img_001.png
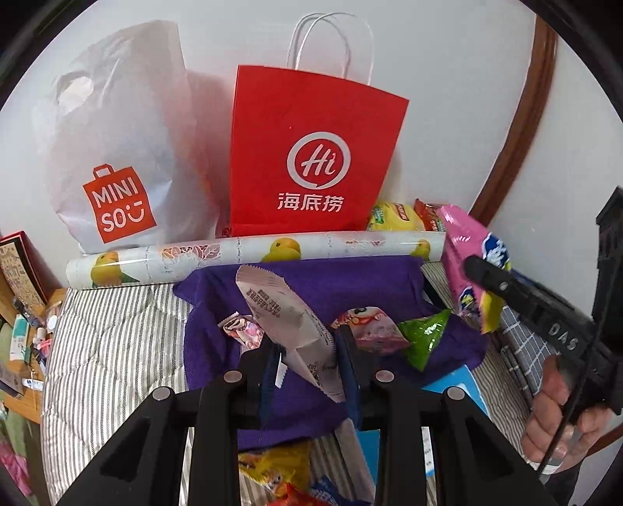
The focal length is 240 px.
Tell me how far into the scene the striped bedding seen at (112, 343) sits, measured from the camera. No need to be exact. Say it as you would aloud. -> twenty-one centimetres
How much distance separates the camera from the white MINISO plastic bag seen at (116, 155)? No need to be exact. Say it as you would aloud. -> seventeen centimetres
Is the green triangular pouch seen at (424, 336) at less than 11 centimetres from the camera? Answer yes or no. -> no
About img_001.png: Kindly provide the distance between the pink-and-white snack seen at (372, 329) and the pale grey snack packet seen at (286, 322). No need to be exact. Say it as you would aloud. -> sixteen centimetres
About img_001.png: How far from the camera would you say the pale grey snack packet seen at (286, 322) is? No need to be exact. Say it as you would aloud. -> ten centimetres
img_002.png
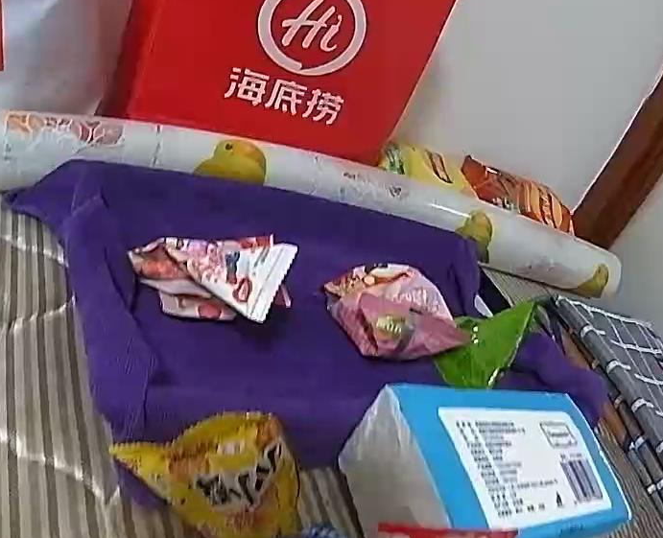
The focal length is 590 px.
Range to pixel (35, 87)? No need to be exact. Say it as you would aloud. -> thirty-five centimetres
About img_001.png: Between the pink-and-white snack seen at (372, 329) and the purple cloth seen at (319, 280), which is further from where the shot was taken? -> the purple cloth
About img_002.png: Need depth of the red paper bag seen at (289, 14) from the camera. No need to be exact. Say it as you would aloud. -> forty-one centimetres
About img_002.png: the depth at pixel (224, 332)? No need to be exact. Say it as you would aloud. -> thirty-two centimetres
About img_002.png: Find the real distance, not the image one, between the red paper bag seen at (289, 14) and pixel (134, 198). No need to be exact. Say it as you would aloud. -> eighteen centimetres
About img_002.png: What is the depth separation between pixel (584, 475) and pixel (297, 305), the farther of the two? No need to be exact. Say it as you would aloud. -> nine centimetres
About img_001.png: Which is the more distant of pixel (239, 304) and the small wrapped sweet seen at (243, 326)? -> pixel (239, 304)
